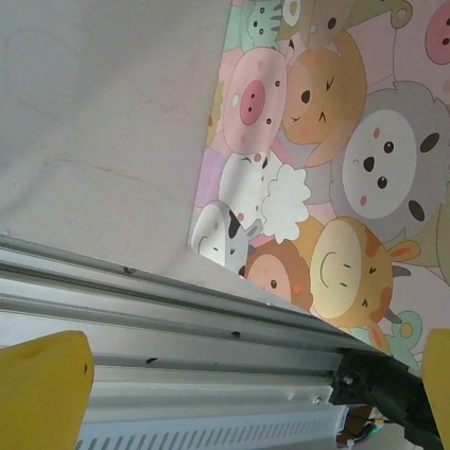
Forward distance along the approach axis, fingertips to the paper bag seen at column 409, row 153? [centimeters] 10 cm.
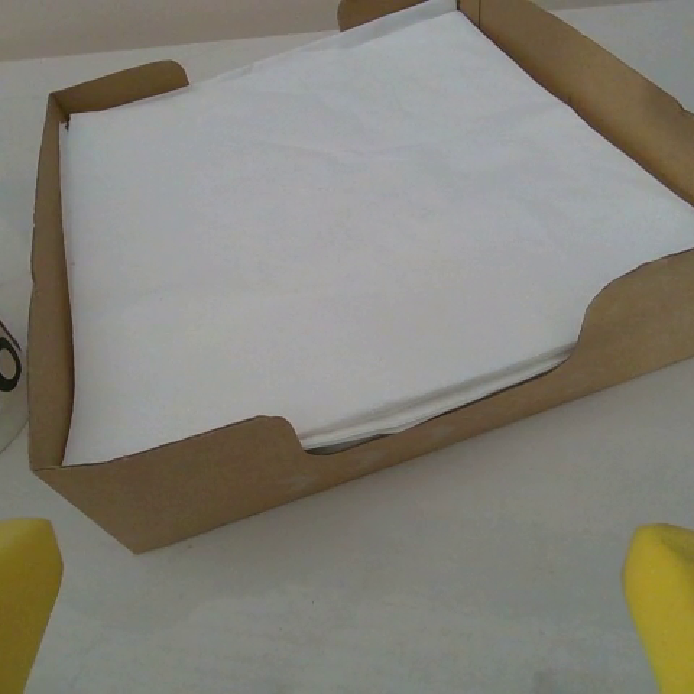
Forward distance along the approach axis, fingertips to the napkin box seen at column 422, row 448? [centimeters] 7 cm.
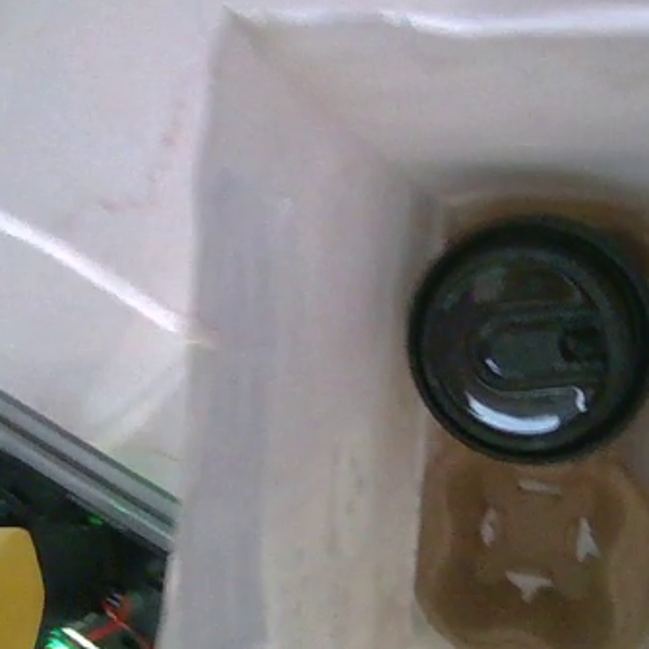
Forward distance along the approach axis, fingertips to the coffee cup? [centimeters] 16 cm.
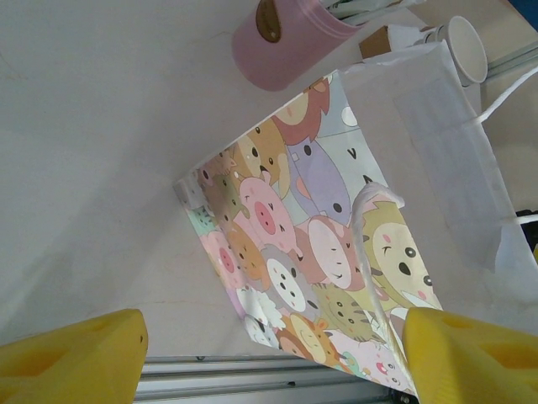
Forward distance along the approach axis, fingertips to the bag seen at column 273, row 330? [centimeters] 18 cm.
